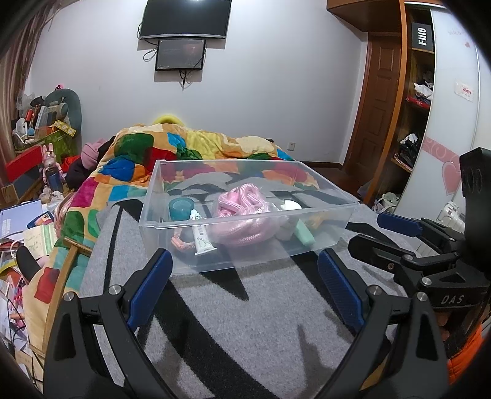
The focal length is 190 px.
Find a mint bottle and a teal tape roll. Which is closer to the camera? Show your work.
Mint bottle: pixel (304, 233), depth ≈ 21.0 cm
Teal tape roll: pixel (181, 208), depth ≈ 25.6 cm
Comparison: 21.0 < 25.6
Answer: mint bottle
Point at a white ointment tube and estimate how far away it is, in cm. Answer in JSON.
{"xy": [201, 235], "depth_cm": 16.1}
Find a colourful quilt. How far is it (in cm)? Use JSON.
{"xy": [147, 153], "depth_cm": 62.5}
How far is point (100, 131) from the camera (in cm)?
127.3
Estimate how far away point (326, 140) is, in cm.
217.1
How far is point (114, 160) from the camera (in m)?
0.568
